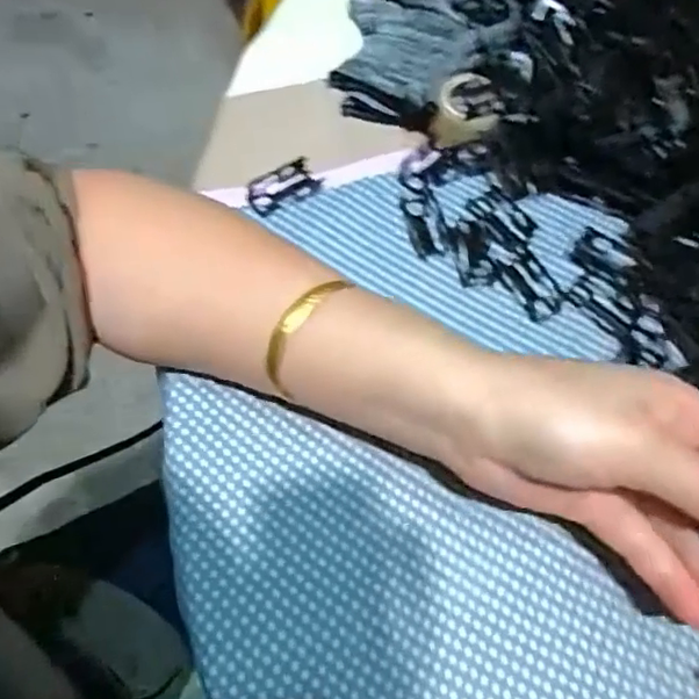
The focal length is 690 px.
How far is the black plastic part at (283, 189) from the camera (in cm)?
37.7
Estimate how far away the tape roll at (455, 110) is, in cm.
38.7
